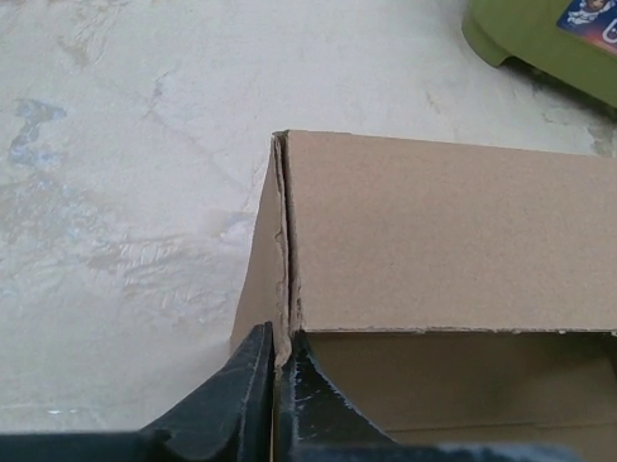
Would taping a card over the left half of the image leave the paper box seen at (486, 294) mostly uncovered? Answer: yes
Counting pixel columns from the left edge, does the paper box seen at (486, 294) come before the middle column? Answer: no
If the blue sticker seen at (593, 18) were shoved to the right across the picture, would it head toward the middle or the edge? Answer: the edge
